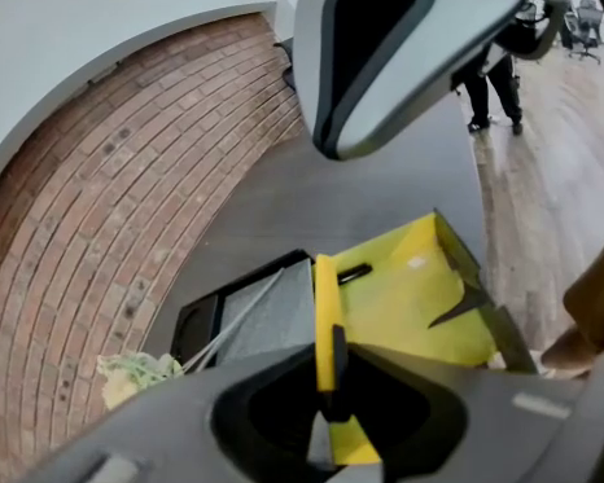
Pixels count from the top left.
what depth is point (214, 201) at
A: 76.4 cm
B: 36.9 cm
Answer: A: 76.4 cm
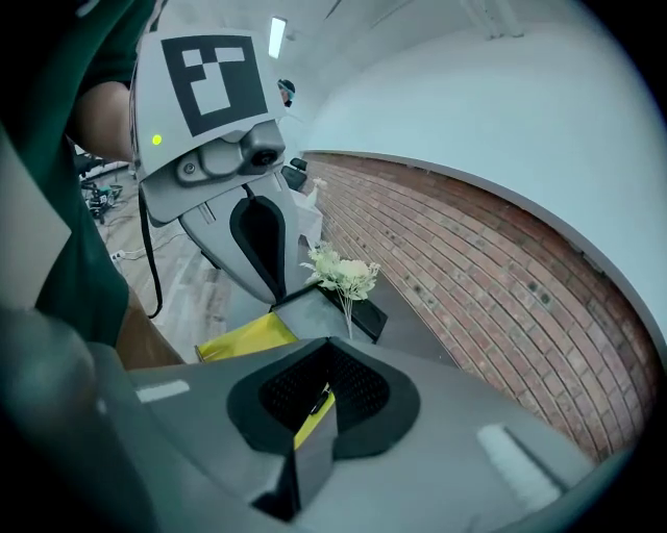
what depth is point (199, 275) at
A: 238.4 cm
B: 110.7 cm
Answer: B: 110.7 cm
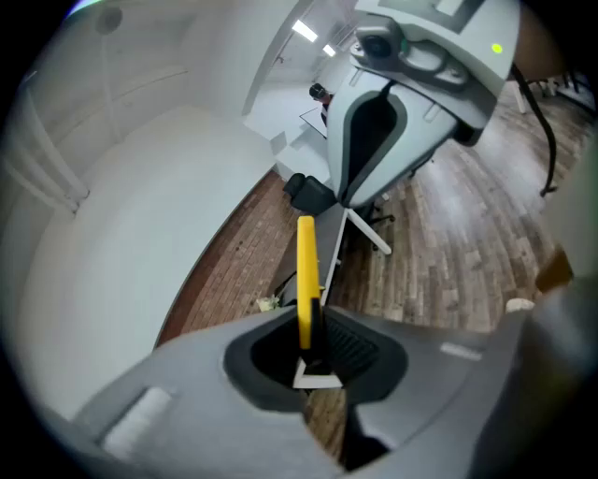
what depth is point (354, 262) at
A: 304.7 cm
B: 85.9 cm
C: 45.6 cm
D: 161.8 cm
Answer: D: 161.8 cm
